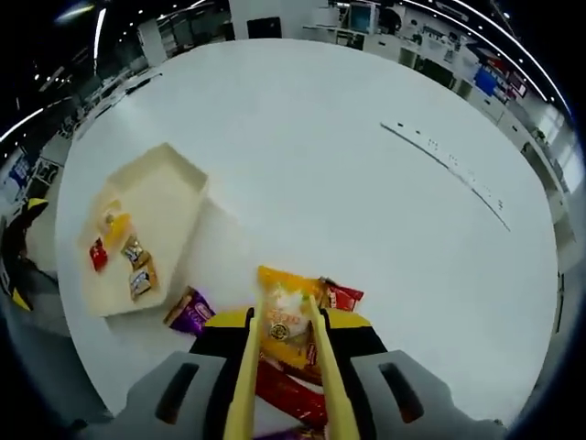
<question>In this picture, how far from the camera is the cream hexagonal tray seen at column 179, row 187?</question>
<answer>19.5 centimeters</answer>
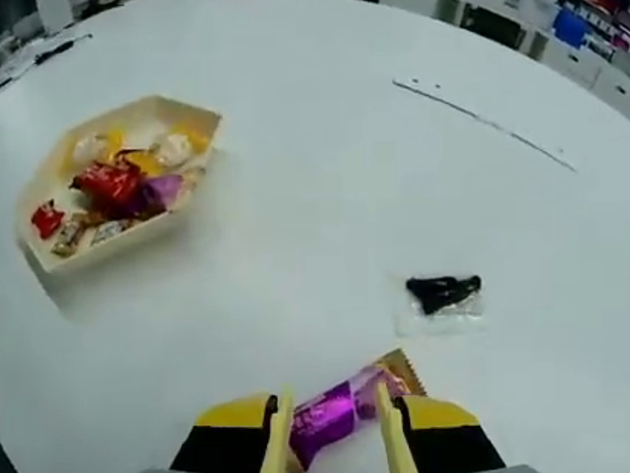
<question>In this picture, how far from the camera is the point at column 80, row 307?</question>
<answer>18.7 centimeters</answer>
